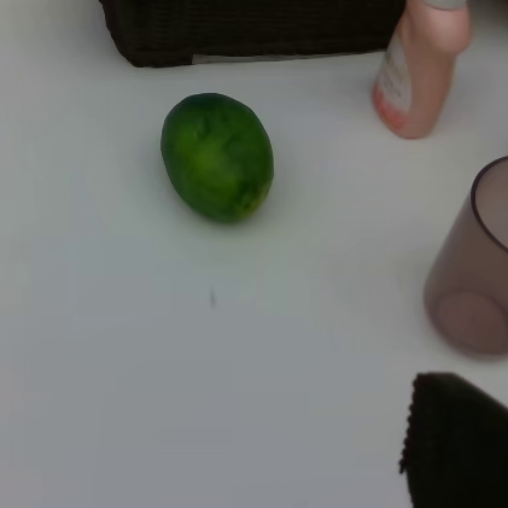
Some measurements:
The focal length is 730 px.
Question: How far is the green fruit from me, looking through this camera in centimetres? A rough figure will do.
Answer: The green fruit has a depth from the camera of 42 centimetres.

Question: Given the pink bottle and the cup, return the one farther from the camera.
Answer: Comparing how far the pink bottle and the cup are from the camera, the farther is the pink bottle.

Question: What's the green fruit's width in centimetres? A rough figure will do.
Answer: The real-world width of the green fruit is close to 6 centimetres.

